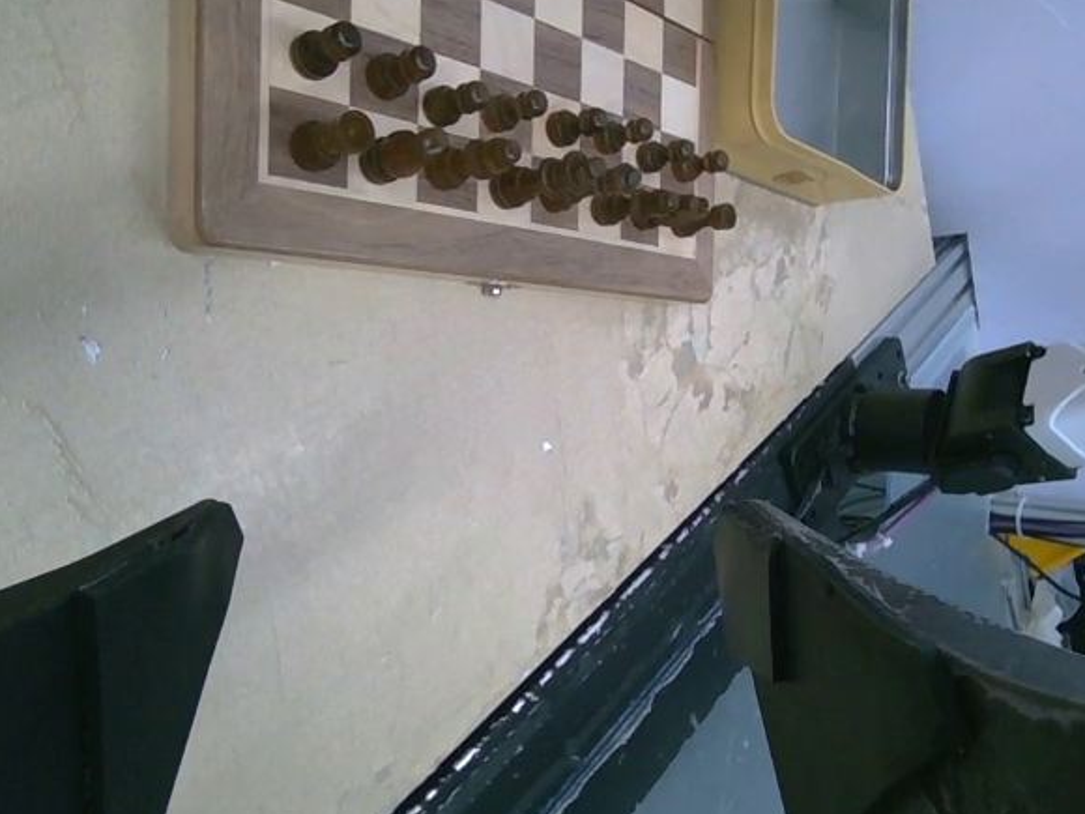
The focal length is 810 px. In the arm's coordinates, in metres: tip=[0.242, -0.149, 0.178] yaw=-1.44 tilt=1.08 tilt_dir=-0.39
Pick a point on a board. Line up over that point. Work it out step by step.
Board: at (558, 10)
Spot straight below the gripper: (162, 469)
Offset right in the picture ≈ 0.158 m
Offset up in the picture ≈ 0.201 m
Picture right, in the arm's axes = (cos(yaw), sin(yaw)) = (cos(-1.44), sin(-1.44)) = (0.130, -0.991)
Picture up, in the arm's axes = (-sin(yaw), cos(yaw)) = (0.991, 0.130)
Move = offset right × picture right + offset up × picture up = 0.158 × (0.130, -0.991) + 0.201 × (0.991, 0.130) = (0.220, -0.130) m
Goal = tip + move = (0.242, -0.149) + (0.220, -0.130) = (0.462, -0.279) m
Distance to move = √(0.220² + (-0.130)²) = 0.256 m
Already lined up (within 0.02 m)? 0.256 ≥ 0.02, so no
